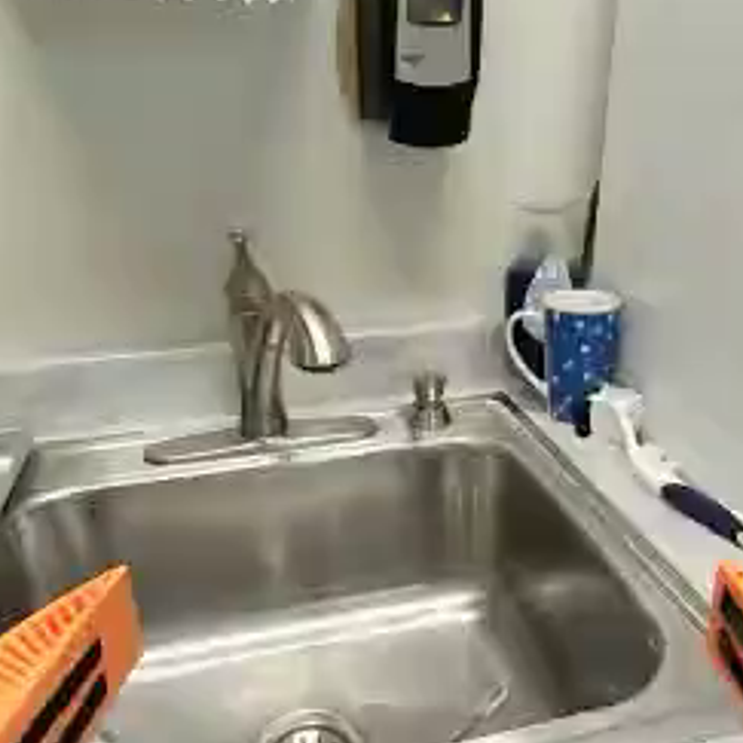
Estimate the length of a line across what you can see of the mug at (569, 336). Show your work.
Physical size ≈ 11.5 cm
Edge pixels: (541, 301), (604, 380)
Size in the image = √((604 - 541)² + (380 - 301)²) = 101 px
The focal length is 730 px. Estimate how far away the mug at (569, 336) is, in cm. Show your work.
Depth = focal length · physical size / size in the image = 730 · 11.5 / 101 = 83.1 cm
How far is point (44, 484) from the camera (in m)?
0.76
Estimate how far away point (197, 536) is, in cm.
79.3
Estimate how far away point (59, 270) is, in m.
0.80
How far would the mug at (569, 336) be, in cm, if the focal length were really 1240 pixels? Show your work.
Depth = focal length · physical size / size in the image = 1240 · 11.5 / 101 = 141.2 cm
